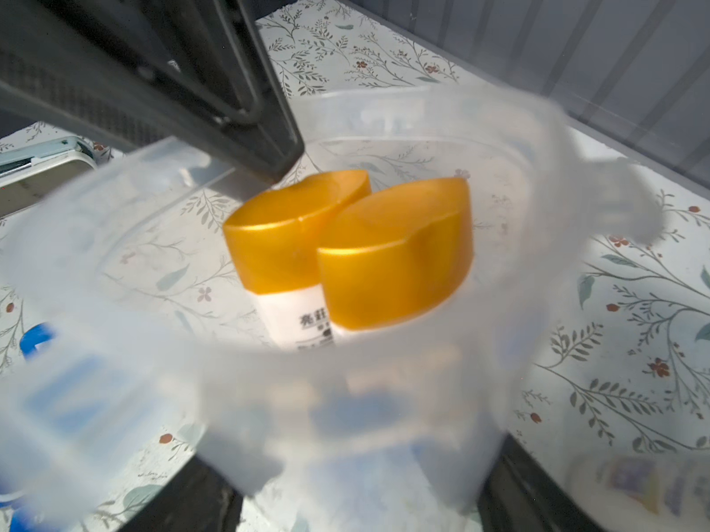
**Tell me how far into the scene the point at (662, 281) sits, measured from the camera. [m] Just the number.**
0.250

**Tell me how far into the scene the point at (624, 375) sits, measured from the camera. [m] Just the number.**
0.217

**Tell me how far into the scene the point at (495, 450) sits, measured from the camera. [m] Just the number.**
0.080

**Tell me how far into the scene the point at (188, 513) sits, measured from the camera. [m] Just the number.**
0.066

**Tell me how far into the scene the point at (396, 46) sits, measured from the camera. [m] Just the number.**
0.414

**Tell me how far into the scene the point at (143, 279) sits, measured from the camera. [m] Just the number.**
0.259

